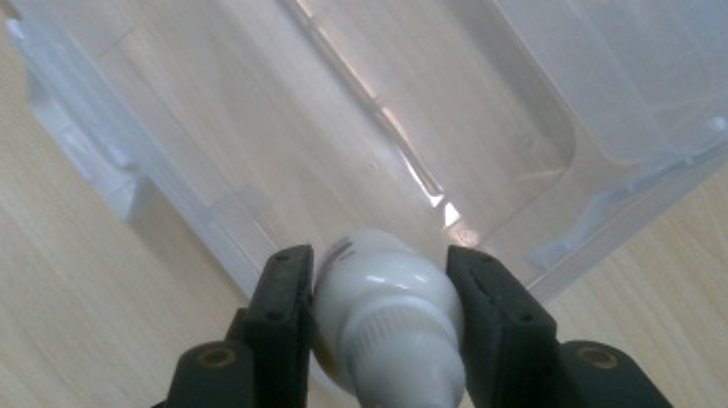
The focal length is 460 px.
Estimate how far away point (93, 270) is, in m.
0.258
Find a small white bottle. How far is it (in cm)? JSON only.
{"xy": [390, 340], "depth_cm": 7.3}
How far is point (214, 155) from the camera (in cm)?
25.5
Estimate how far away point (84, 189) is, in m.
0.255
